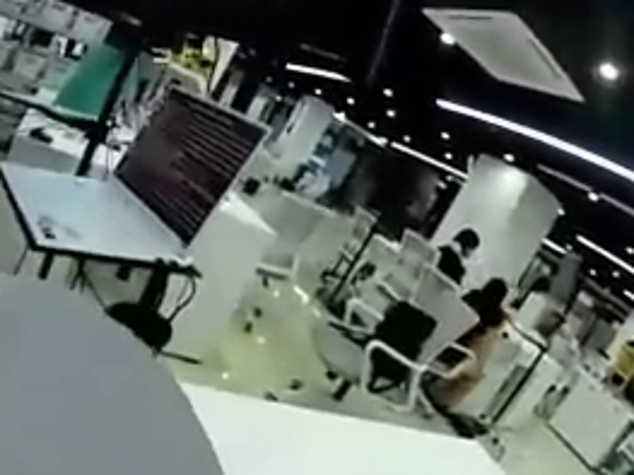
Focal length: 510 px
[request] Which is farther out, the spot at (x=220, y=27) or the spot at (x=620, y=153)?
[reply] spot at (x=620, y=153)
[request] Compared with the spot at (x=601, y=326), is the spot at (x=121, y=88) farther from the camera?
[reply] no
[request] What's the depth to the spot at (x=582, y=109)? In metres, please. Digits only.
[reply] 3.88
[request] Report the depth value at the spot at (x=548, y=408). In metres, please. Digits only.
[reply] 5.24
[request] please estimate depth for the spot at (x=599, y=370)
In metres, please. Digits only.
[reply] 5.23
